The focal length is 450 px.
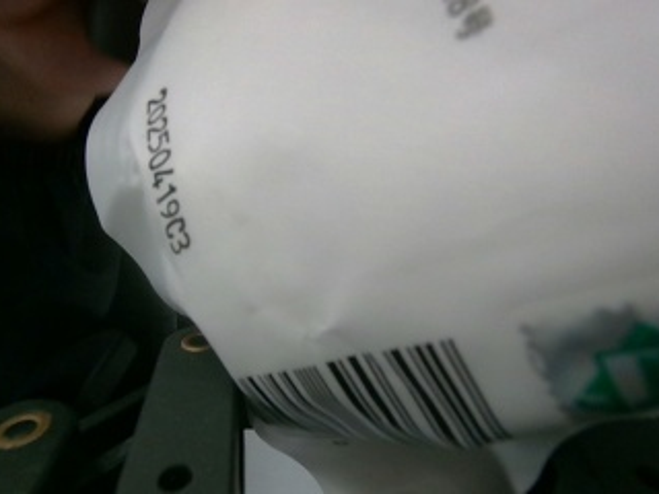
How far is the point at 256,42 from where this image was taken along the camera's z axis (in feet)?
0.201

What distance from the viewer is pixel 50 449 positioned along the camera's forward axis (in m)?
0.064

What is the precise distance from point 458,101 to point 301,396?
0.047 meters

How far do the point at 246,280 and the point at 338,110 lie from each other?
0.091 feet

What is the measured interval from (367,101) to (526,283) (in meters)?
0.028

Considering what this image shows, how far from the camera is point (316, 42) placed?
57mm

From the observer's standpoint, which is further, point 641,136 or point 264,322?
point 264,322

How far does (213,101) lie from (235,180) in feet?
0.040

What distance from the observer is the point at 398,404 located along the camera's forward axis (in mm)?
61

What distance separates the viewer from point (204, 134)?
63 millimetres

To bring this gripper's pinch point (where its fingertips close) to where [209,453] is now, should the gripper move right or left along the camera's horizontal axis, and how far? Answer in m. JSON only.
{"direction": "left", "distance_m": 0.022}

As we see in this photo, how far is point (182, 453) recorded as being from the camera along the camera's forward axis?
0.202 ft

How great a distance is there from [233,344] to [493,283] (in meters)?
0.041

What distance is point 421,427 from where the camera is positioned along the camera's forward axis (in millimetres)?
61

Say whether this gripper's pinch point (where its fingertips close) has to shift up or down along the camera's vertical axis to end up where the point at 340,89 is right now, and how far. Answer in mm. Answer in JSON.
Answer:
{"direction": "up", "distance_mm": 26}

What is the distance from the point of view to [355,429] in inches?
2.69

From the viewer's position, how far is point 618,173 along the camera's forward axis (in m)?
0.045

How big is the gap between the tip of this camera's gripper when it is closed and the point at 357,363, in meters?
0.053

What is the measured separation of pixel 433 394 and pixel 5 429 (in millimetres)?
65

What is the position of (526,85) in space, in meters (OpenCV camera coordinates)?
(0.021, -0.017, 0.047)

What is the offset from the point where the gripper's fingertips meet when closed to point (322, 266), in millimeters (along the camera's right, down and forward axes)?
(-6, -4, -54)

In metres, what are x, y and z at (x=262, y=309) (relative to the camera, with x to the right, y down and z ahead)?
(-0.010, 0.009, 0.066)

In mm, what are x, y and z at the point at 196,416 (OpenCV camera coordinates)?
(-20, 26, 68)
